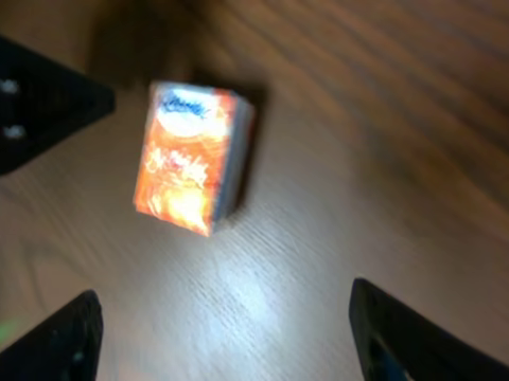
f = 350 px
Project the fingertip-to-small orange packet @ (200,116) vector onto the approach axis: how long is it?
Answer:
around 0.097 m
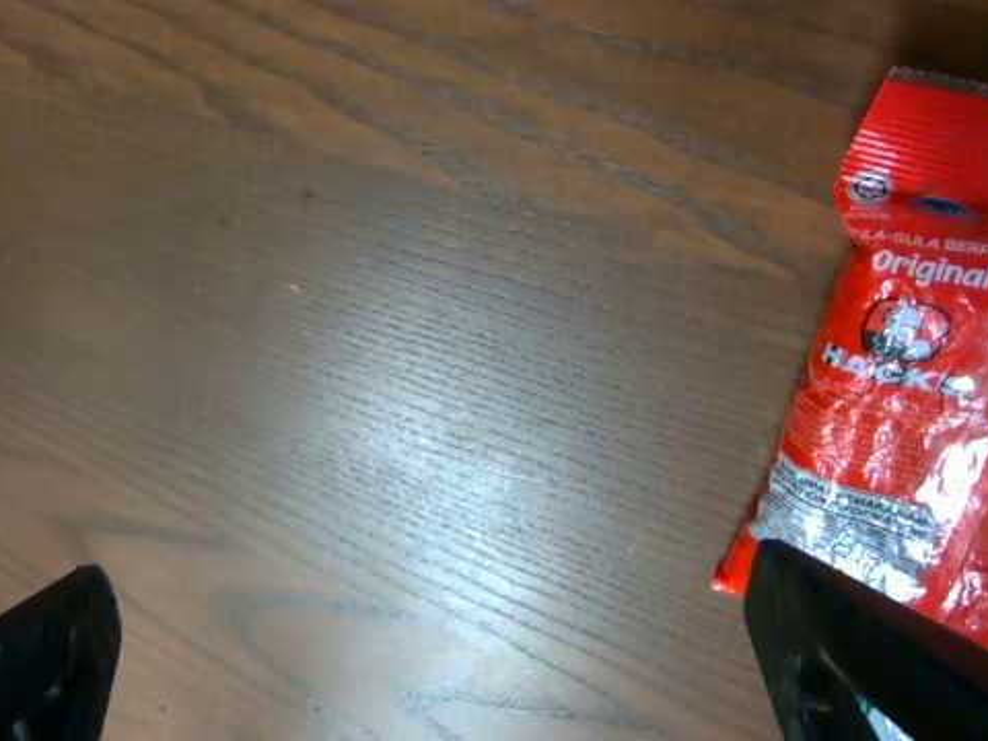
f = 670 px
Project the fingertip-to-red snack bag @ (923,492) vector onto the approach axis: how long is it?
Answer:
around 0.076 m
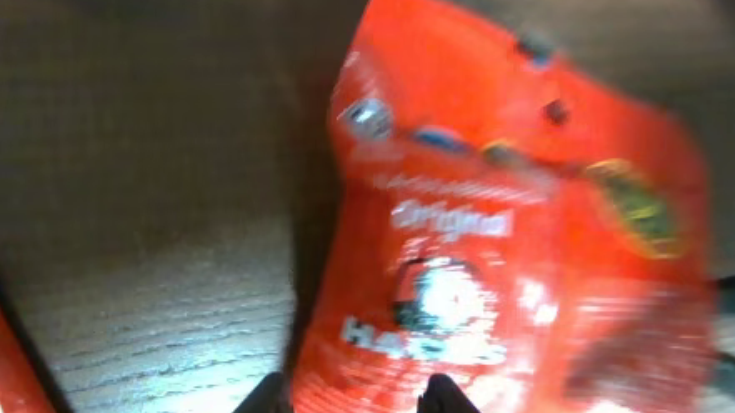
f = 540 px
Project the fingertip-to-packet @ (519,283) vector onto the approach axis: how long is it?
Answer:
around 0.028 m
